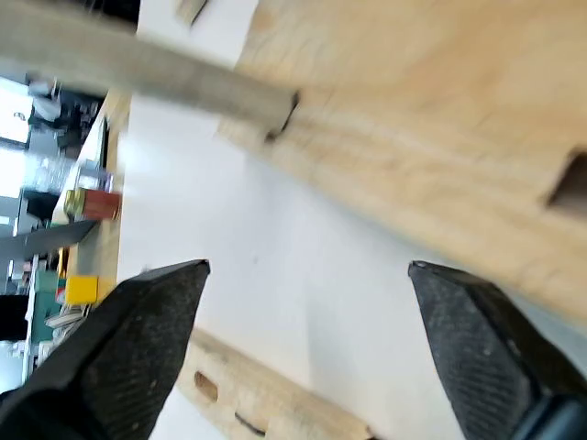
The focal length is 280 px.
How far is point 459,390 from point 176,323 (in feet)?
0.25

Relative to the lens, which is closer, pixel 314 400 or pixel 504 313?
pixel 504 313

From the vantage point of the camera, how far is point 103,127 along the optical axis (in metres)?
0.61

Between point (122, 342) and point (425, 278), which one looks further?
point (425, 278)

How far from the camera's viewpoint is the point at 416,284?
8.4 cm

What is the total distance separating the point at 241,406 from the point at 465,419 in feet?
0.41

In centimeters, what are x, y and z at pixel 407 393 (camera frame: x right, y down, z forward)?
(3.9, 5.7, 10.3)

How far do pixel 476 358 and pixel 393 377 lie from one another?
5.2cm

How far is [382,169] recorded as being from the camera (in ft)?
0.33

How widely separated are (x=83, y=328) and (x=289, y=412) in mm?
106

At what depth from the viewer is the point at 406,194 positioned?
0.305ft

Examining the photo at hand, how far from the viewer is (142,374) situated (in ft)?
0.20

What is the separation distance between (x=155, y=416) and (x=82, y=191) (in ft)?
1.76

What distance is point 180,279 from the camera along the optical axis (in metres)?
0.08

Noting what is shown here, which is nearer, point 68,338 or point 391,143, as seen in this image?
point 68,338

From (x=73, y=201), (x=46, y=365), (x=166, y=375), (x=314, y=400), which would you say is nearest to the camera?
(x=46, y=365)

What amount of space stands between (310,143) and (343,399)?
0.11 m

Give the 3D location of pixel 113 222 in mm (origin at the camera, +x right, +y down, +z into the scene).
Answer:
(-344, -34, 508)

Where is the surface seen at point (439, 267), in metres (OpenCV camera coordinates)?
(0.039, 0.007, 0.078)

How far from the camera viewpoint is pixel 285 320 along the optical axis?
15.2 centimetres

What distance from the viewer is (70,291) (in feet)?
1.68

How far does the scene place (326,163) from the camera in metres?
0.12

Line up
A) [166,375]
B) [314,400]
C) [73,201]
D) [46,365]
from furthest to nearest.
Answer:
[73,201] > [314,400] > [166,375] > [46,365]
